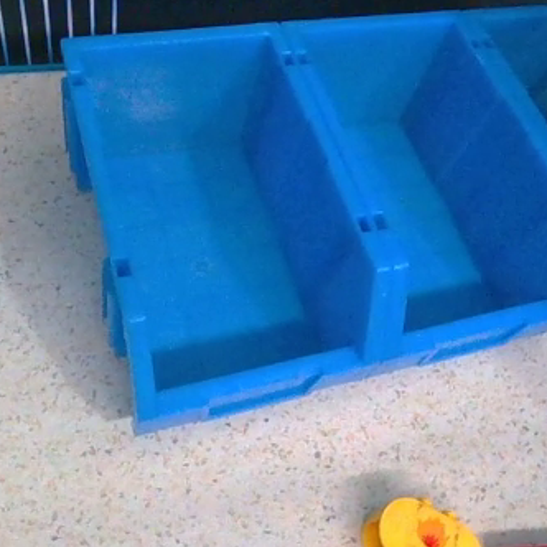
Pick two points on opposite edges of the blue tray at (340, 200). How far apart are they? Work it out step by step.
True span: about 24.9 cm
Edges: (377, 16), (453, 355)
Span in pixels = sqrt((453 - 377)^2 + (355 - 16)^2) = 347 px
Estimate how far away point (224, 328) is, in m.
0.445
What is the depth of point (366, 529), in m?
0.389
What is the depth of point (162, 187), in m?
0.496
